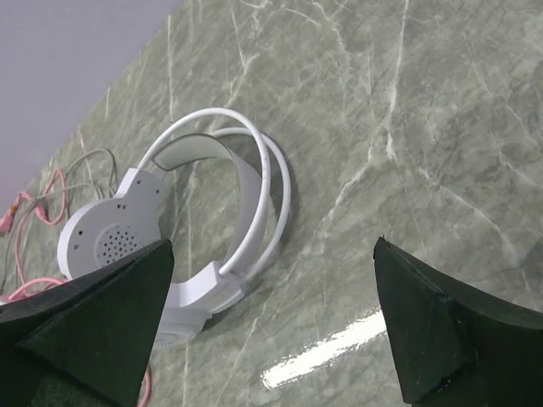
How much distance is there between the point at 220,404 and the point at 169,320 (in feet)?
0.304

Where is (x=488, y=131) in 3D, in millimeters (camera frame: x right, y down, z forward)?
(139, -46, 227)

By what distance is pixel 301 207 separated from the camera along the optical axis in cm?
30.1

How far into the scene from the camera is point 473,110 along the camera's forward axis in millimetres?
236

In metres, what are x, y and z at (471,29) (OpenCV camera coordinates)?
(0.141, -0.123, 0.250)

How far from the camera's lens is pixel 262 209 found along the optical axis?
0.894 ft

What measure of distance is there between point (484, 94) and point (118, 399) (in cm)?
25.9

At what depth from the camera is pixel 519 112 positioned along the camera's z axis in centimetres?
21.9

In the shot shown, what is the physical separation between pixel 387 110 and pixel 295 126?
0.084m

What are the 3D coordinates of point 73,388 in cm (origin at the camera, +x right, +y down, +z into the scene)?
(-4.5, 4.2, 8.3)

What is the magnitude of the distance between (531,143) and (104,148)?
515mm

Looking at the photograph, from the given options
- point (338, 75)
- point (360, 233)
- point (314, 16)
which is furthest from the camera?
point (314, 16)

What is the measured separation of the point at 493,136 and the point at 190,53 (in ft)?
1.197

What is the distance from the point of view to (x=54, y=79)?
54.0 cm

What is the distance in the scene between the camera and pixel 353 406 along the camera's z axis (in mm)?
238

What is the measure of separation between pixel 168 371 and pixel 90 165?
340 millimetres

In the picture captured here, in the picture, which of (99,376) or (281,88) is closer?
(99,376)

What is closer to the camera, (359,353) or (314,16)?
(359,353)

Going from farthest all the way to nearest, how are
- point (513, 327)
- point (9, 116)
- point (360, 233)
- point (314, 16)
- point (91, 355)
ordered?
point (9, 116), point (314, 16), point (360, 233), point (91, 355), point (513, 327)

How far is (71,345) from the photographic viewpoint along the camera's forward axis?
8.2 centimetres

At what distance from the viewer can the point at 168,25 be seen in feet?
1.669

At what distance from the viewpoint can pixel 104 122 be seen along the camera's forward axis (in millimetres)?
553

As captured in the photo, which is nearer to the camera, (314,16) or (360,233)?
(360,233)
